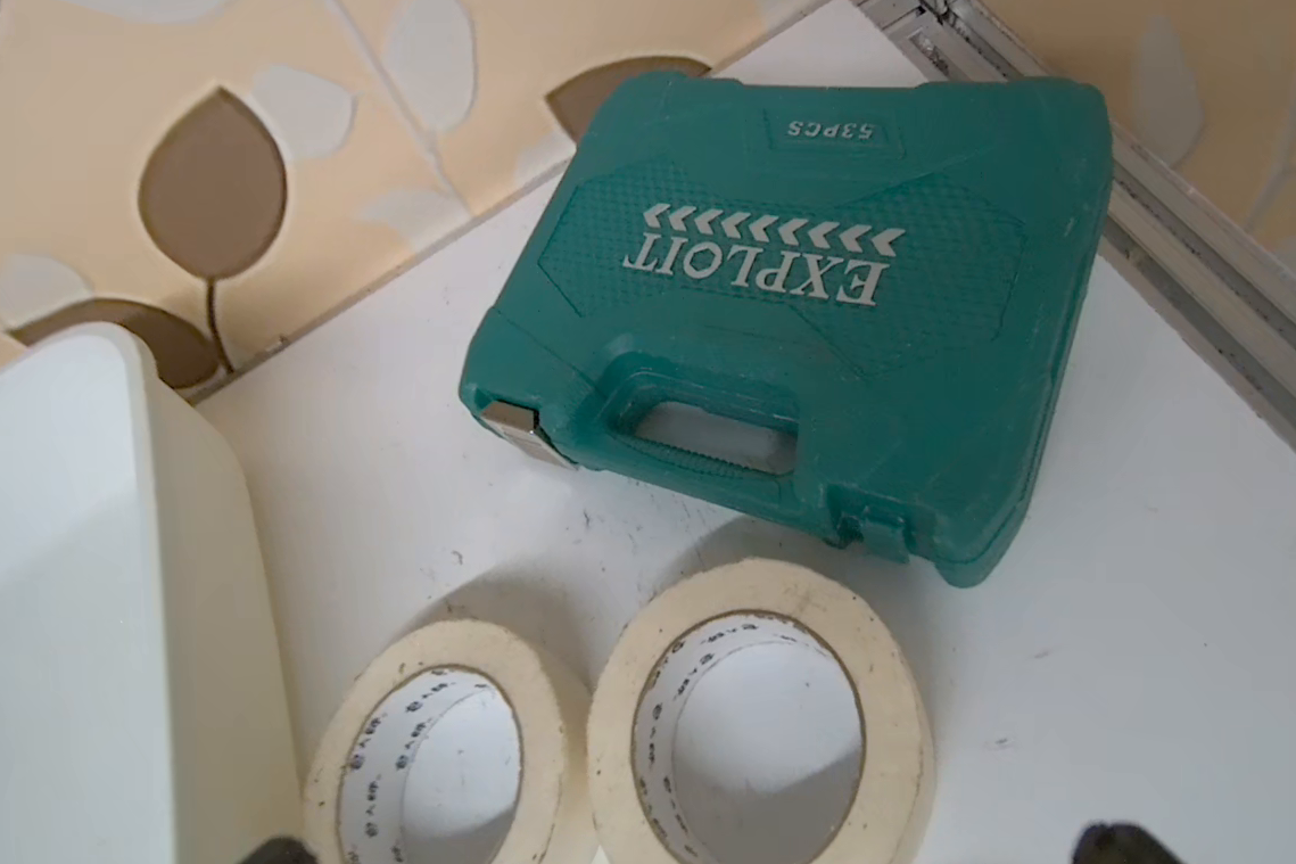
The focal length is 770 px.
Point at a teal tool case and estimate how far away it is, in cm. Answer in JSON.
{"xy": [810, 261], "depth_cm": 30.5}
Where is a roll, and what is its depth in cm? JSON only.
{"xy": [750, 602], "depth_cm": 27.0}
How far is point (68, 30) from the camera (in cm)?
34.3
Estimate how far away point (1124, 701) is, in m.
0.25
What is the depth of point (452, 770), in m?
0.32
